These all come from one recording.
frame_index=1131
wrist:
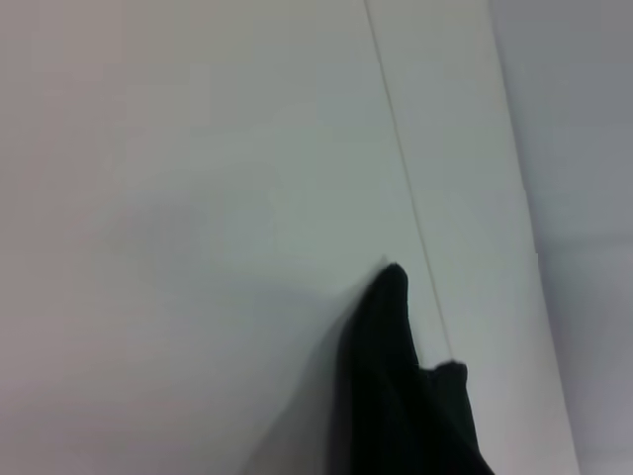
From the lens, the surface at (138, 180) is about 15 centimetres away.
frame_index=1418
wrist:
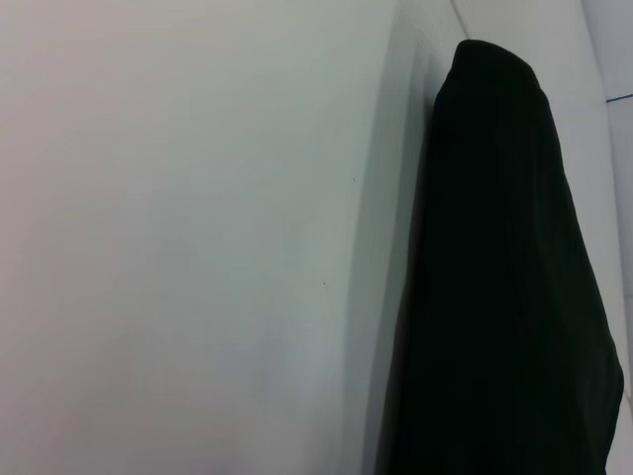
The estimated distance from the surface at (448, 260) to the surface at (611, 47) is 95 centimetres.
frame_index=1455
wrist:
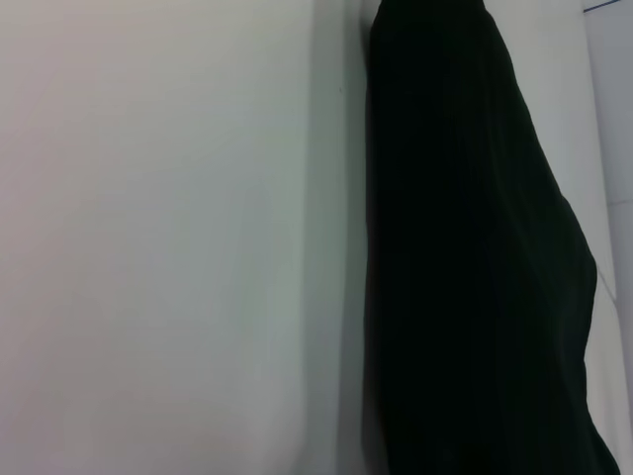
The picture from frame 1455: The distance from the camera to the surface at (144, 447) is 13 centimetres.
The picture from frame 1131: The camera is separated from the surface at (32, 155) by 13 centimetres.
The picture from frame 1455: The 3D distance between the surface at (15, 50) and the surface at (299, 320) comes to 11 centimetres.
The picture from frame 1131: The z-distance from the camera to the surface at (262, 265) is 20 centimetres.
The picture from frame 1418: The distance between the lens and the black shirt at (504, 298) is 21 centimetres.
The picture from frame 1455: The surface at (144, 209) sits 14 centimetres from the camera.
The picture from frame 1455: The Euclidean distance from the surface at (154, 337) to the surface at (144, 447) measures 2 centimetres.
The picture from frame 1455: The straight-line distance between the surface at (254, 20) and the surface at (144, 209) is 8 centimetres.
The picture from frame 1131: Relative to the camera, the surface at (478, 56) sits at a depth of 68 centimetres.
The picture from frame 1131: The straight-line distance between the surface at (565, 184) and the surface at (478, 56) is 30 centimetres.
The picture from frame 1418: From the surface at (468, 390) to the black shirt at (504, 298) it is 4 centimetres.
